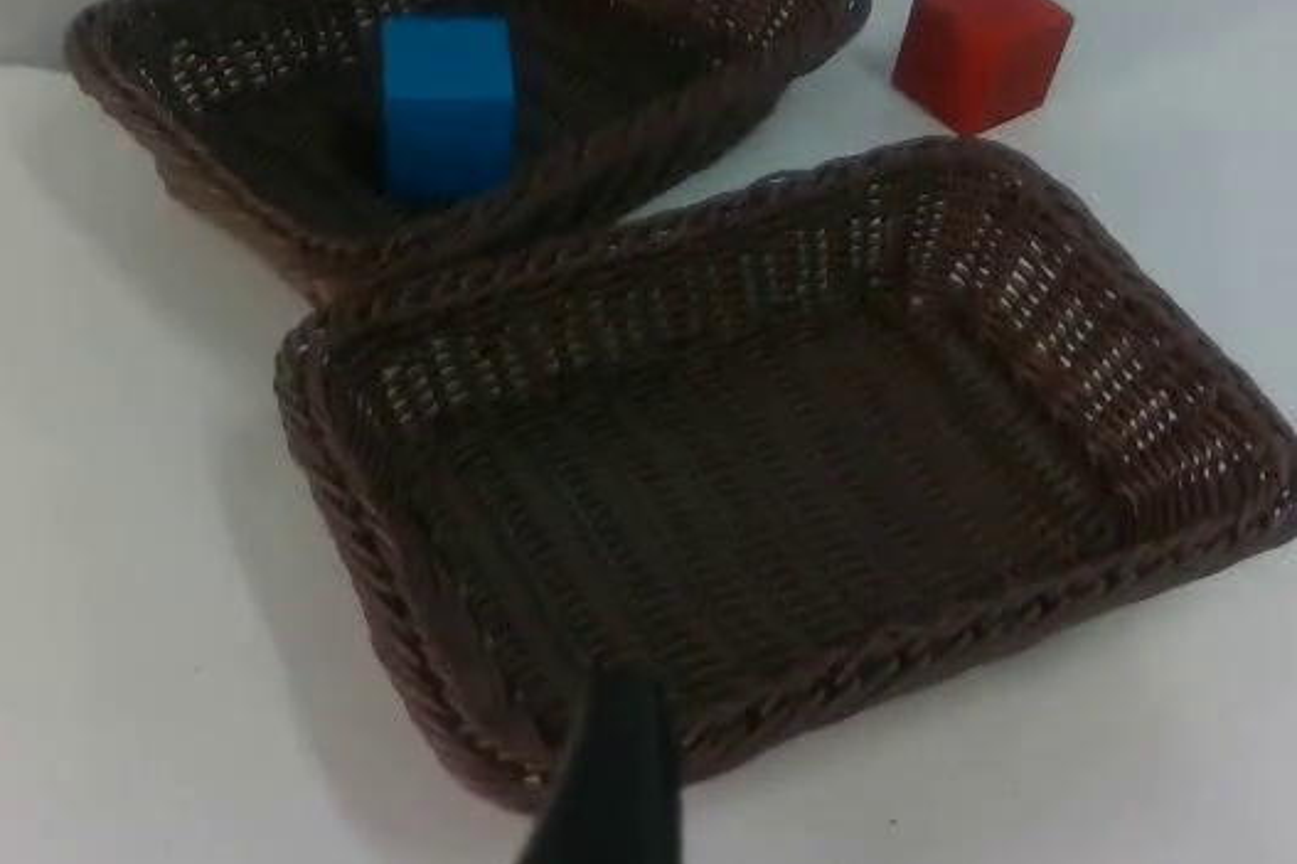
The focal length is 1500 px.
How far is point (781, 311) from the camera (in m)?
0.563
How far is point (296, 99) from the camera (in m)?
0.641
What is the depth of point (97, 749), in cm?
45.3
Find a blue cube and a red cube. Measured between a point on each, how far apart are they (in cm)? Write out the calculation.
Blue cube: pixel (446, 67), depth ≈ 57.4 cm
Red cube: pixel (988, 38), depth ≈ 64.3 cm
Gap across the image ≈ 22.7 cm
Depth gap = 64.3 - 57.4 = 6.9 cm
Distance = √(gap across the image² + depth gap²) = √(22.7² + 6.9²) = 23.7 cm
